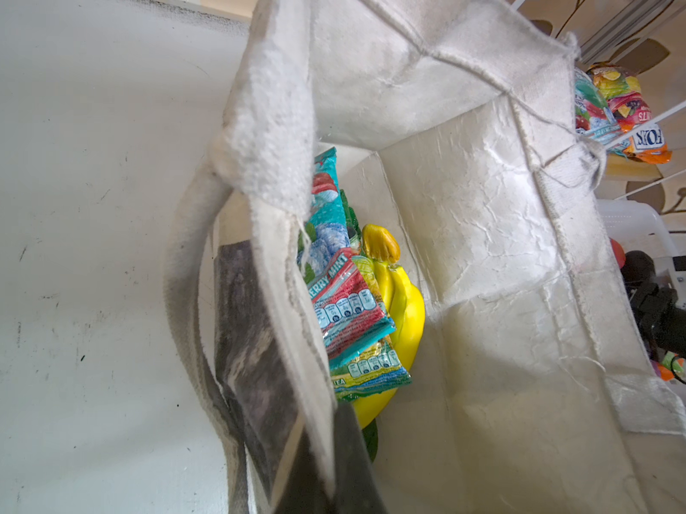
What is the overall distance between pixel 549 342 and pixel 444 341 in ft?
0.32

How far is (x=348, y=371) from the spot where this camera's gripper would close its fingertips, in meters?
0.10

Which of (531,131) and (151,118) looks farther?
(151,118)

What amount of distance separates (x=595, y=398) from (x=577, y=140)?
0.490ft

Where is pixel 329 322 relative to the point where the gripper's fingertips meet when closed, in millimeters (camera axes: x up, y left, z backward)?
(12, 4, -89)

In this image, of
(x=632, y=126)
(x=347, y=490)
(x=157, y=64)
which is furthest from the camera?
(x=632, y=126)

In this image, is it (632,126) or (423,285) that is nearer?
(423,285)

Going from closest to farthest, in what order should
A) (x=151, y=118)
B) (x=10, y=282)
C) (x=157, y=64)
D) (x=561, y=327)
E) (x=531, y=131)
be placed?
(x=531, y=131) → (x=561, y=327) → (x=10, y=282) → (x=151, y=118) → (x=157, y=64)

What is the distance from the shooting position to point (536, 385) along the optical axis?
0.22 m

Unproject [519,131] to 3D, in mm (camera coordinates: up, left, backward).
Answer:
(68, -101, -170)

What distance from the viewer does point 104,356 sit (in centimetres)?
25.4

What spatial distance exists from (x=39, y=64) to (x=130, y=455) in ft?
1.32

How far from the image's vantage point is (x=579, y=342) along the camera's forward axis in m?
0.20

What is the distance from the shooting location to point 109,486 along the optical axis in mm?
230

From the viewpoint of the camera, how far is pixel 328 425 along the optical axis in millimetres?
66

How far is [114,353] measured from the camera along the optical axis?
257mm

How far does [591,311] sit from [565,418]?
7.4 cm

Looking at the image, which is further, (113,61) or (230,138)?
(113,61)

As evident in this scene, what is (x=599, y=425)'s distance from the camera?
0.20 meters

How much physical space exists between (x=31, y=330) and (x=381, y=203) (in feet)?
1.09

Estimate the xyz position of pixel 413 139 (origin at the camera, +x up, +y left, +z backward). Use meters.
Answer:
(0.084, -0.054, -0.222)

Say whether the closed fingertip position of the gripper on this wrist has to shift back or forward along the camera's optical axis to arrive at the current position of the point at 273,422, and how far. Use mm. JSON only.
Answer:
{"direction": "back", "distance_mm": 19}

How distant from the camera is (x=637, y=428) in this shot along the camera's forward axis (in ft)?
0.61

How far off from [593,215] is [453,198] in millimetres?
90

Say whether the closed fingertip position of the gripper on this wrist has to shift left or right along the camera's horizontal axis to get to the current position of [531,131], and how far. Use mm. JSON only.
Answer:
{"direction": "right", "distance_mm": 111}

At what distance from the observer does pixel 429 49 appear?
131 mm

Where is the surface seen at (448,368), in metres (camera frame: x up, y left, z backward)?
(-0.105, -0.105, -0.293)
